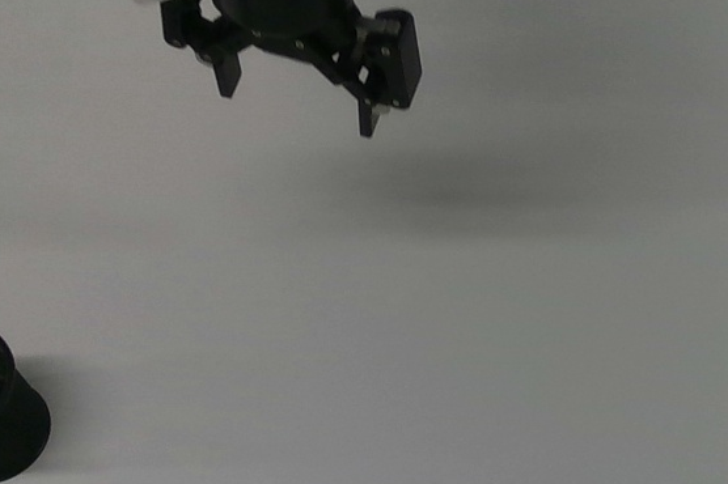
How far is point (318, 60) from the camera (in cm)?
66.1
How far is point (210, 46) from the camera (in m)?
0.688
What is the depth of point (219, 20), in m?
0.695
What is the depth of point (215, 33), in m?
0.682
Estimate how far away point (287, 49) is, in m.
0.670
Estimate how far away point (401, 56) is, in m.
0.654
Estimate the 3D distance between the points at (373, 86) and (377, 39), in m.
0.050
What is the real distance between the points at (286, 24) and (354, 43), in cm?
7.6
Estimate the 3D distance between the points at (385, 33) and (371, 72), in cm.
5.9
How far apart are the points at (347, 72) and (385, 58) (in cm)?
3.1
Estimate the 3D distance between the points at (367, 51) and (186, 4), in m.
0.105
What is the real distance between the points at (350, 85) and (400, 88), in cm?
3.3
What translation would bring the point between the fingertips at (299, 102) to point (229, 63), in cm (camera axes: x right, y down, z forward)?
-4.0, -2.0, -1.8
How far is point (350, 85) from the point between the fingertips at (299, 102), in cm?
6.6
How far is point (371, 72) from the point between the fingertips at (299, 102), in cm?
6.6
